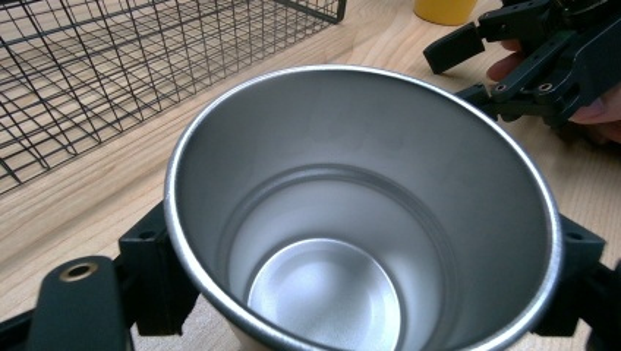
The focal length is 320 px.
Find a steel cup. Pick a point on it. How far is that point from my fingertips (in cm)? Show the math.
Where the fingertips would meet: at (337, 196), depth ≈ 11.4 cm
Steel cup: at (359, 220), depth ≈ 11.0 cm
Forward = object depth − fingertip depth = 11.0 − 11.4 = -0.4 cm
Right of the fingertips ≈ 0.7 cm
Down from the fingertips ≈ 0.8 cm
Total distance = √(forward² + right² + down²) = √((-0.4)² + 0.7² + 0.8²) = 1.1 cm
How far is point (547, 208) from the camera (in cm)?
5.9
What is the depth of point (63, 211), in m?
0.149
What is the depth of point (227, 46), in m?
0.265
